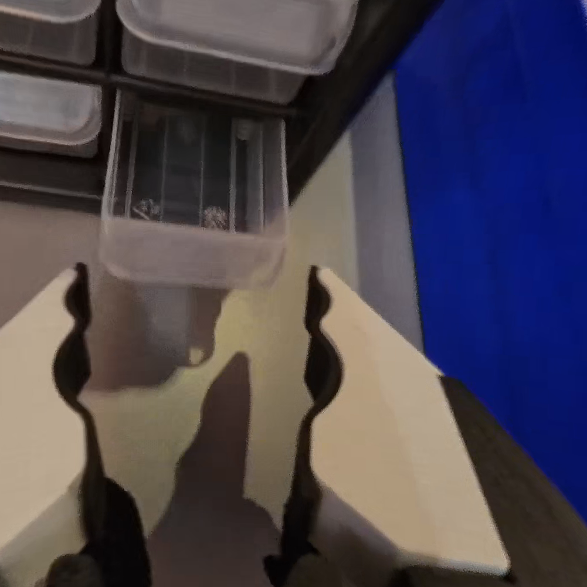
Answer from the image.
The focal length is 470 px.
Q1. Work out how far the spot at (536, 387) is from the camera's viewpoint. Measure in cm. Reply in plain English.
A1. The spot at (536, 387) lies at roughly 16.0 cm from the camera.

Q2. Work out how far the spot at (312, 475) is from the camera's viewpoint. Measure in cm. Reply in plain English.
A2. The spot at (312, 475) lies at roughly 7.2 cm from the camera.

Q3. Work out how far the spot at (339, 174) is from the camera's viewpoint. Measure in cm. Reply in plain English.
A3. The spot at (339, 174) lies at roughly 24.3 cm from the camera.

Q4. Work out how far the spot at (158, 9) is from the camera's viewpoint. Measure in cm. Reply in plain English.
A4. The spot at (158, 9) lies at roughly 10.5 cm from the camera.

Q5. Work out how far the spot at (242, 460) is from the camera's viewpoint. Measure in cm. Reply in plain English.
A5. The spot at (242, 460) lies at roughly 17.5 cm from the camera.

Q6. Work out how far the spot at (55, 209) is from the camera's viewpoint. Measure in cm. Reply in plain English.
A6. The spot at (55, 209) lies at roughly 17.9 cm from the camera.

